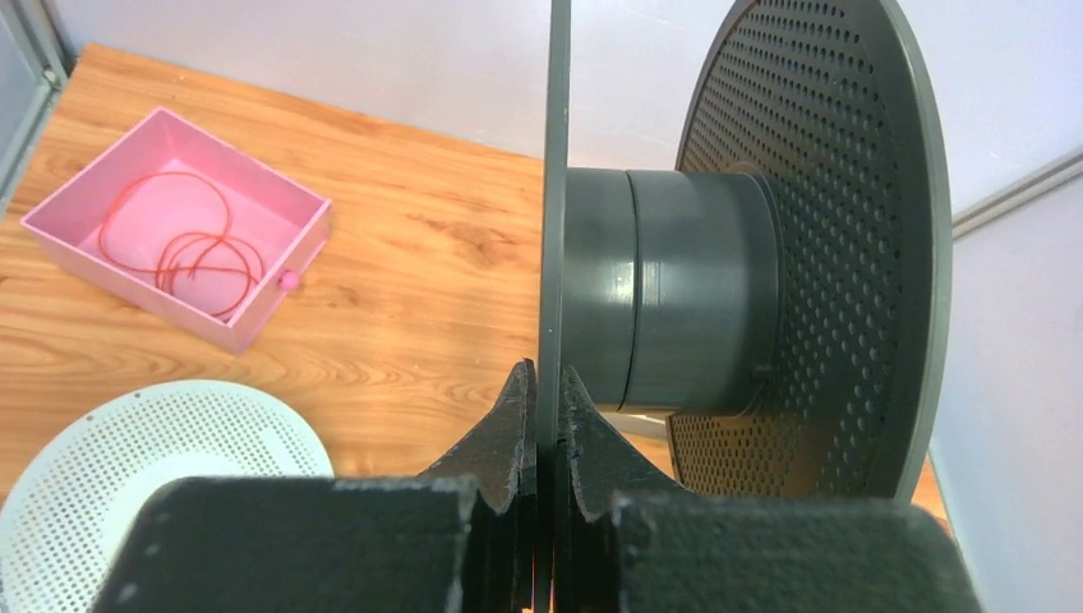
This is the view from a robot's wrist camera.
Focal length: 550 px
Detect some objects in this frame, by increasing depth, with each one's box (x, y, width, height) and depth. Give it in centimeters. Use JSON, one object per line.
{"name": "white perforated round plate", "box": [0, 381, 332, 232], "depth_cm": 36.0}
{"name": "red string", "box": [97, 171, 167, 147], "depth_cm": 50.8}
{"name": "pink box", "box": [22, 109, 307, 243], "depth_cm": 51.6}

